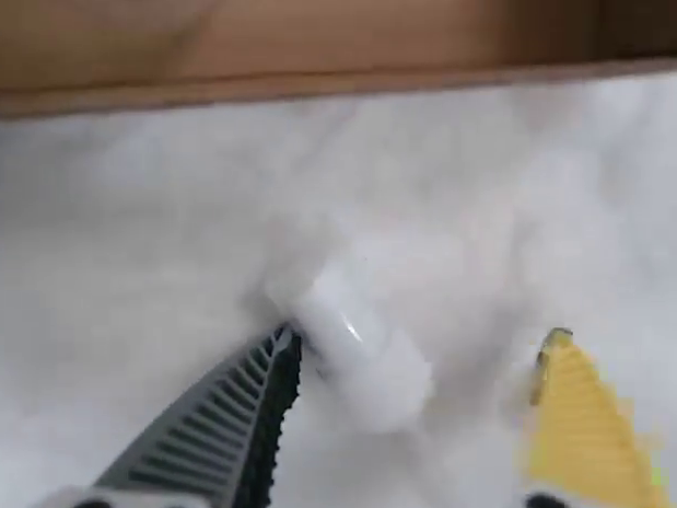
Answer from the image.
Tell me the distance between the camera and pixel (639, 215).
(a) 14.5 cm
(b) 7.3 cm
Answer:
a
how far pixel (97, 251) from pixel (53, 466)
(a) 20.7 cm
(b) 12.0 cm
(c) 6.9 cm
Answer:
c
Estimate depth: pixel (272, 168).
(a) 58.4 cm
(b) 13.0 cm
(c) 21.5 cm
(d) 35.4 cm
Answer:
b
Tell me how far into the scene pixel (97, 251) sits, measured from the camera.
(a) 28.5 cm
(b) 9.0 cm
(c) 19.4 cm
(d) 13.2 cm
Answer:
d
Taking 7.2 cm as the threshold, is pixel (69, 166) beyond it from the camera?
(a) Yes
(b) No
Answer:
a
depth from camera for pixel (575, 125)
(a) 8.6 cm
(b) 13.5 cm
Answer:
b
